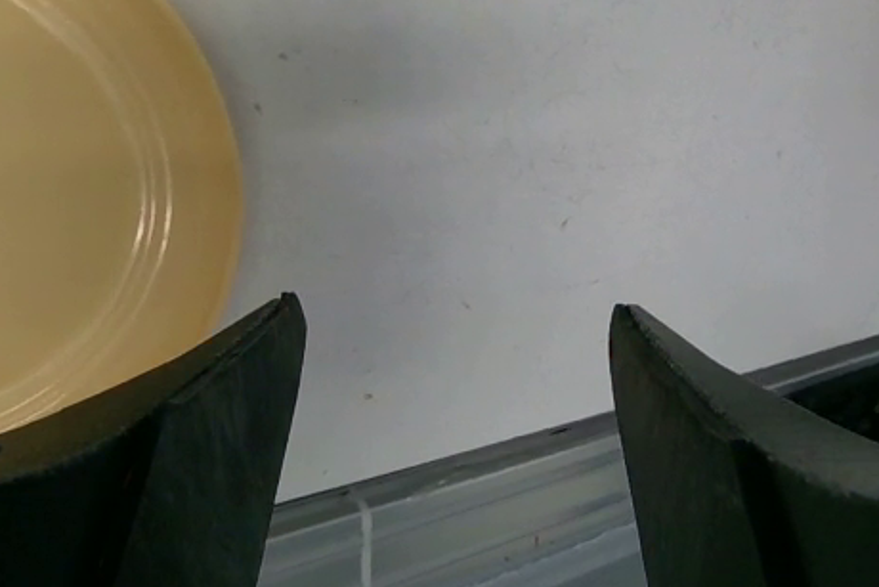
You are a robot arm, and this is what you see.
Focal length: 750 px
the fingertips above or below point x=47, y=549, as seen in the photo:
Above.
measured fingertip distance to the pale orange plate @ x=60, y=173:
15.1 cm.
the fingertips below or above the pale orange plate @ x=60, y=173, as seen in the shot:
Below.
